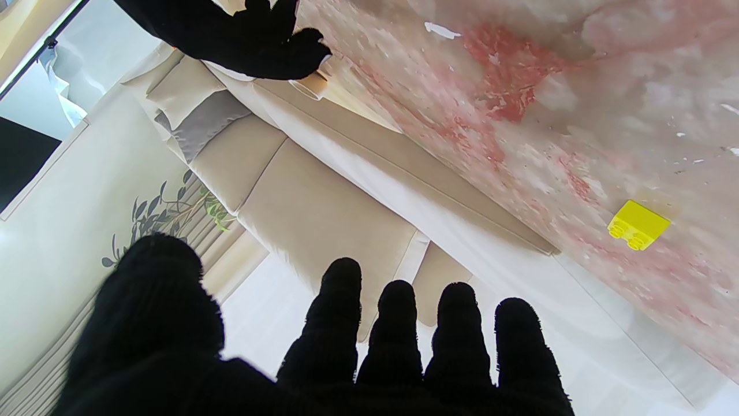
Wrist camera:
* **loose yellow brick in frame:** Y.
